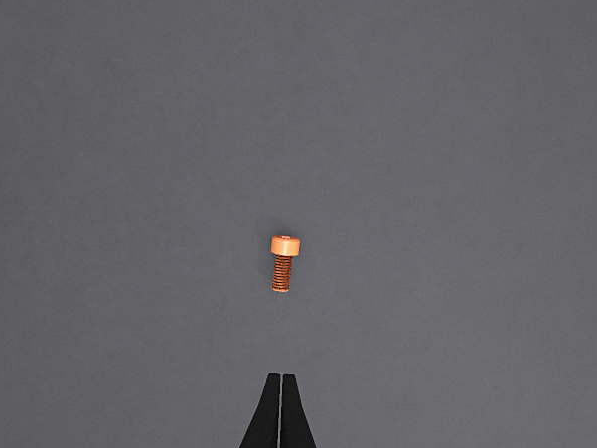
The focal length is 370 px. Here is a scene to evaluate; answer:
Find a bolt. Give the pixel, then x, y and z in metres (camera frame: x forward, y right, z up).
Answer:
[283,260], at (0.410, -0.017, -0.040)

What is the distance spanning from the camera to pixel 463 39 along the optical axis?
422mm

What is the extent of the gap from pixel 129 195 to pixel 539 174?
0.470 m

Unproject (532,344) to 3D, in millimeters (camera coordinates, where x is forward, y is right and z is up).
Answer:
(466, 281, -144)

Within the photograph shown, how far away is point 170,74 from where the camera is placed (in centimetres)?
40.3

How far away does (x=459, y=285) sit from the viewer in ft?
1.483

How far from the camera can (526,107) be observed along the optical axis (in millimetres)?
435

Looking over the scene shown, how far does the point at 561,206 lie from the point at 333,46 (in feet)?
1.056

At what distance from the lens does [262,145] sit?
41.8 cm

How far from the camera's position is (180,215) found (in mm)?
420

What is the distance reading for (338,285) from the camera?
0.442m

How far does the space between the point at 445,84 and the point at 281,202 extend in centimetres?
22.6

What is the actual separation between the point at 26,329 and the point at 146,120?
0.278m

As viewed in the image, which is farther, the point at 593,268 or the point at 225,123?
the point at 593,268

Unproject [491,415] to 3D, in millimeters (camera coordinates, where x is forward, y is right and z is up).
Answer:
(473, 234, -234)

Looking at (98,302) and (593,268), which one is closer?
(98,302)

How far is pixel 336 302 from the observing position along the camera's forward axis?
0.444m
